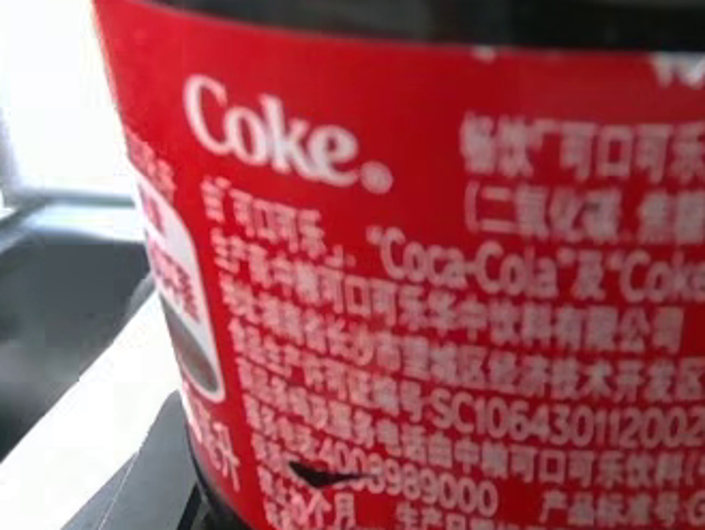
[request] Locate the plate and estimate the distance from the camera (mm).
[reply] Plate not visible.
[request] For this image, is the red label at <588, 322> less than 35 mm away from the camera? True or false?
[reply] False.
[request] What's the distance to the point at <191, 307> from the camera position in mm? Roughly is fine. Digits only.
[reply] 59
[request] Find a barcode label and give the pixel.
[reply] Not visible.
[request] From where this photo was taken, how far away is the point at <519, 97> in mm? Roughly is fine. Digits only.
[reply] 42
